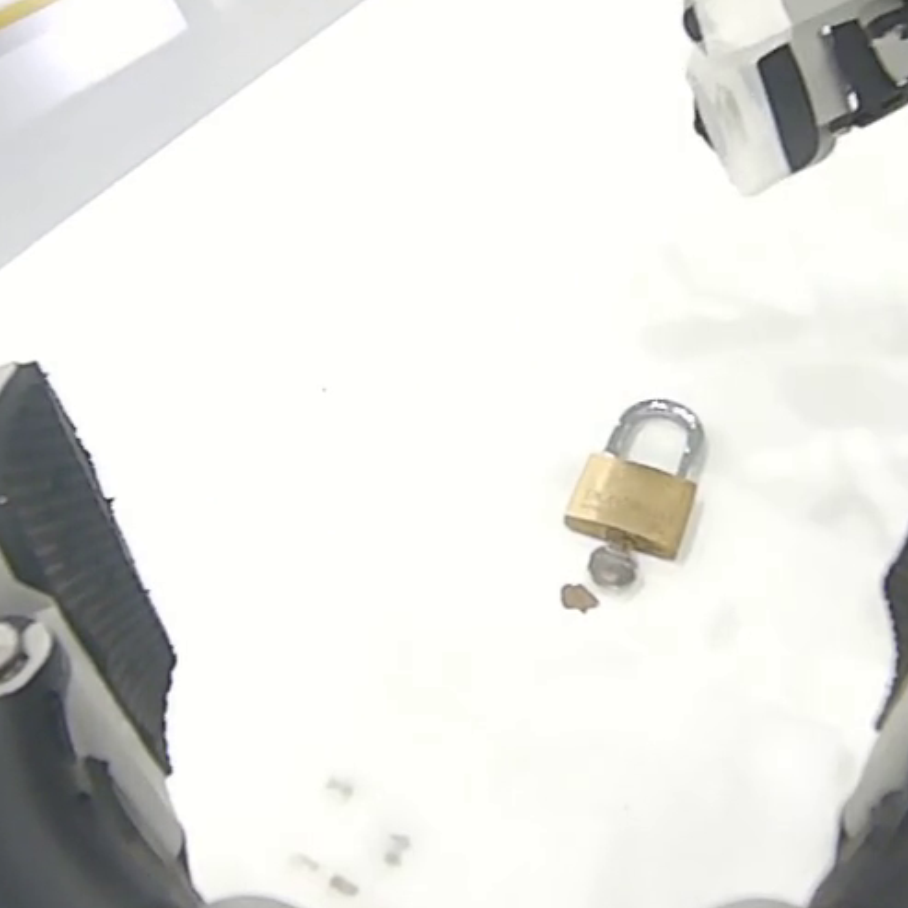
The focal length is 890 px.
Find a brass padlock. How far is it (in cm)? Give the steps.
Location: (627, 501)
Edge pixels: (596, 456), (695, 489)
Span in the image = sqrt((695 - 596)^2 + (489 - 456)^2) = 104 px
Physical span ≈ 4.0 cm
Distance from the camera = focal length * physical span / span in the image = 890 * 4.0 / 104 = 34.2 cm
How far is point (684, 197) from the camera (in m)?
0.49
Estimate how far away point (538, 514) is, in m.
0.35
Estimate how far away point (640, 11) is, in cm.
64.3
